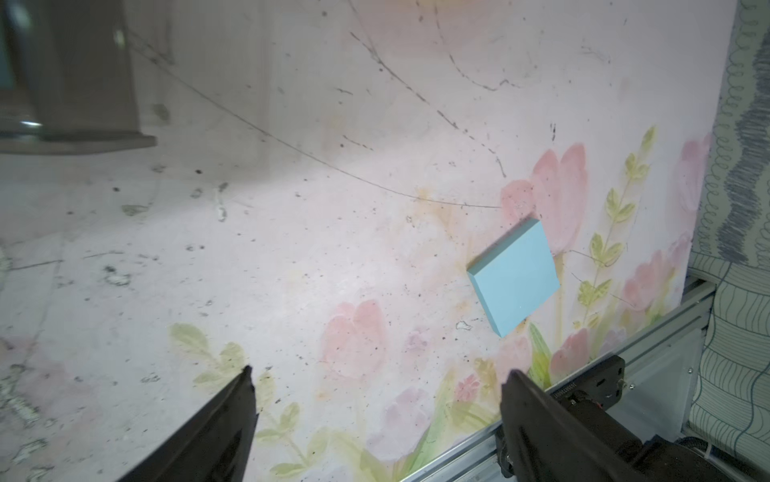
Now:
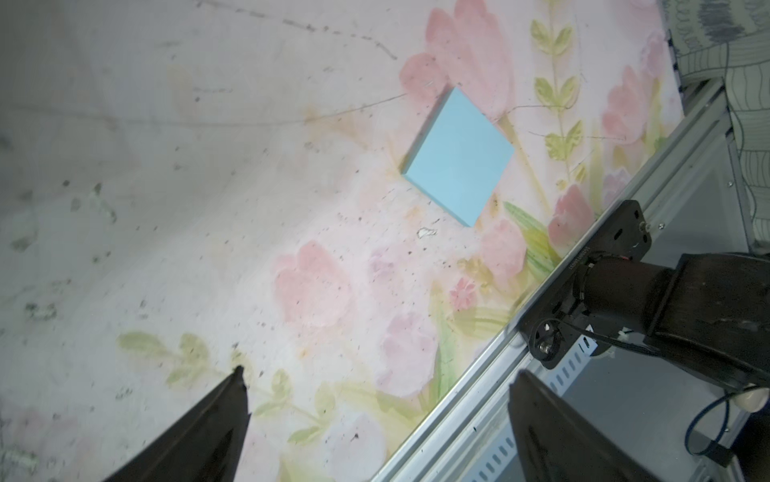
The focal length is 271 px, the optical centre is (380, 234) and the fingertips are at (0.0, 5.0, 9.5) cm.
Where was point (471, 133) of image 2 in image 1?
[535, 261]
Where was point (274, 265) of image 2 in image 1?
[334, 309]
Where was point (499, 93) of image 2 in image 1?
[565, 235]
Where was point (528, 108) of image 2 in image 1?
[579, 255]
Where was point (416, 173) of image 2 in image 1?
[482, 277]
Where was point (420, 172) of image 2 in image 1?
[485, 277]
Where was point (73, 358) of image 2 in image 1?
[122, 330]
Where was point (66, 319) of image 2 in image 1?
[135, 292]
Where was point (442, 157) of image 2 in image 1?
[506, 272]
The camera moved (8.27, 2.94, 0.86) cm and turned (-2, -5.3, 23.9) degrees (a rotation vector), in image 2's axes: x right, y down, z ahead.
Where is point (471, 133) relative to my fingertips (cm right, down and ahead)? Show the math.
Same point in image 1: (535, 261)
Lens distortion: small
With the camera's turn undone = (535, 261) rotated by (2, 5.3, -23.9) degrees = (565, 179)
Parallax in x = 565 - 471 = 94 px
Pixels from centre = 565 - 380 = 185 px
Depth = (focal length * move right - pixels from centre * move ahead) / parallax = (271 * 8.27 - 185 * 0.86) / 94 = (2241.17 - 159.1) / 94 = 2082.07 / 94 = 22.1 cm
Right of the camera ~ 7.5 cm
Down from the camera ~ -7.7 cm
From the fingertips = (right, down, depth) - fingertips = (7.5, -7.7, 22.1) - (0.0, 5.0, 9.5) = (7.5, -12.7, 12.6) cm
Is that point where the fingertips would close? no
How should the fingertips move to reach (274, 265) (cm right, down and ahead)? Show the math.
Same point in image 1: (334, 309)
Lens distortion: small
With the camera's turn undone = (334, 309) rotated by (2, 5.3, -23.9) degrees = (391, 306)
Parallax in x = 391 - 274 = 117 px
Pixels from centre = 391 - 380 = 11 px
Depth = (focal length * move right - pixels from centre * move ahead) / parallax = (271 * 8.27 - 11 * 0.86) / 117 = (2241.17 - 9.46) / 117 = 2231.71 / 117 = 19.1 cm
Right of the camera ~ -7.4 cm
Down from the camera ~ 2.0 cm
From the fingertips = (right, down, depth) - fingertips = (-7.4, 2.0, 19.1) - (0.0, 5.0, 9.5) = (-7.4, -3.0, 9.6) cm
Is that point where the fingertips would close? no
